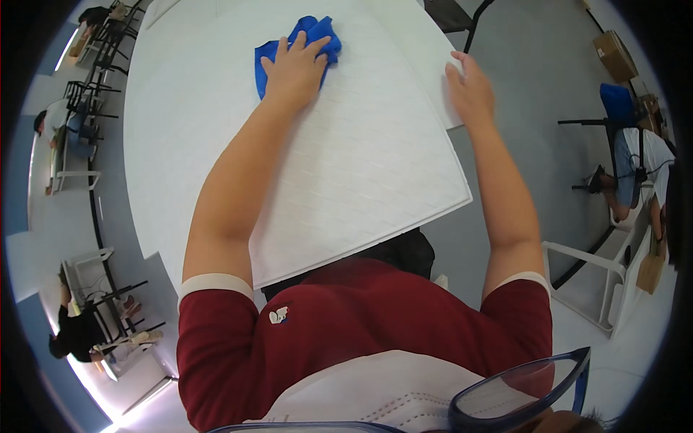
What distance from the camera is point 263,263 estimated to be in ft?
1.055

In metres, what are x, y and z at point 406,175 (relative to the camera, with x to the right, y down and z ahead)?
(0.085, -0.053, 0.290)

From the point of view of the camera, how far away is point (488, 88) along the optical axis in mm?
231

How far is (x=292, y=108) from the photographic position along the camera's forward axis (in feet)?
0.817

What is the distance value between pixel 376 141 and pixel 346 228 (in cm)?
12.6

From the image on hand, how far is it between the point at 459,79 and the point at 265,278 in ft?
1.377

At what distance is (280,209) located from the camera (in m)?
0.309

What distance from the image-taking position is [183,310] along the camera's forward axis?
0.167 meters

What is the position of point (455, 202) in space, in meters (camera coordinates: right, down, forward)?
(0.156, -0.017, 0.283)

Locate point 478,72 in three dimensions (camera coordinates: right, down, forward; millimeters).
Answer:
(190, -201, 222)

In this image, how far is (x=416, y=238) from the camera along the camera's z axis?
511 millimetres

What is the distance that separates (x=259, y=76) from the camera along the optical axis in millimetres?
284

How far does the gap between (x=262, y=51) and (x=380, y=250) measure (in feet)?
1.462

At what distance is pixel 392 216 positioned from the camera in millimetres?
297

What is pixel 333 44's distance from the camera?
25.6cm
